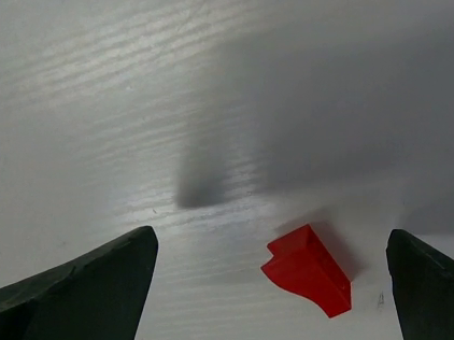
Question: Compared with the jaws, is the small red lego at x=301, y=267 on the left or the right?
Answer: right

